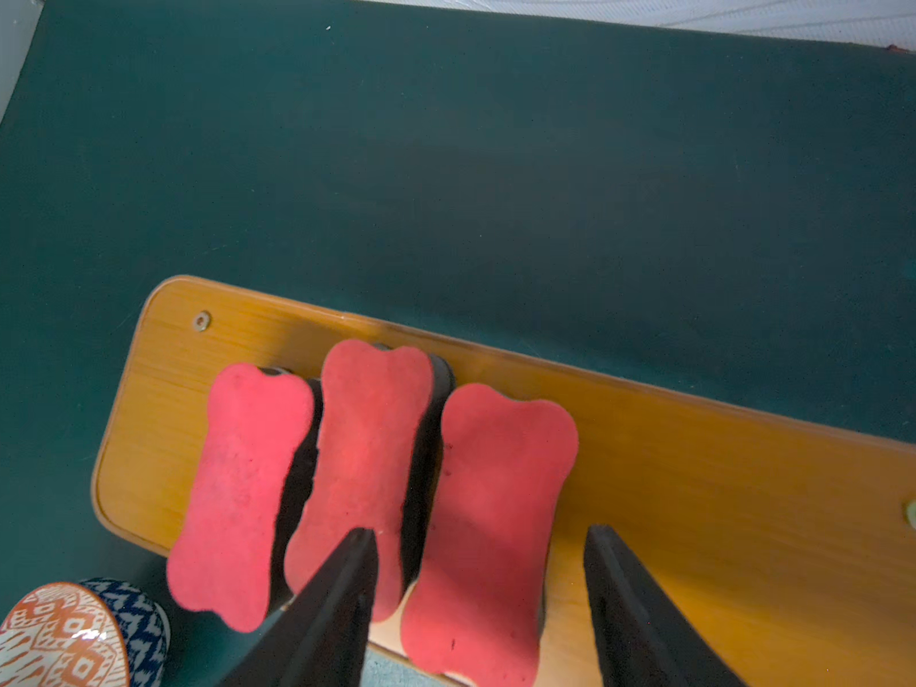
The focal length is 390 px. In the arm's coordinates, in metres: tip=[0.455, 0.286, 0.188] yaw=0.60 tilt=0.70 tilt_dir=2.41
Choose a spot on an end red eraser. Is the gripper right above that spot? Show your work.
End red eraser: pixel (494, 494)
Going straight down, the gripper lands at: (489, 552)
Offset right in the image ≈ 0.002 m
Offset up in the image ≈ 0.013 m
Image right, in the arm's axes = (cos(yaw), sin(yaw)) = (cos(0.60), sin(0.60)) = (0.825, 0.565)
Image up, in the arm's axes = (-sin(yaw), cos(yaw)) = (-0.565, 0.825)
Move = offset right · image right + offset up · image up = 0.002 · (0.825, 0.565) + 0.013 · (-0.565, 0.825) = (-0.006, 0.012) m
Goal = tip + move = (0.455, 0.286) + (-0.006, 0.012) = (0.449, 0.298) m
Distance to move = √((-0.006)² + 0.012²) = 0.013 m
Lined up (within 0.02 m)? 0.013 < 0.02, so yes
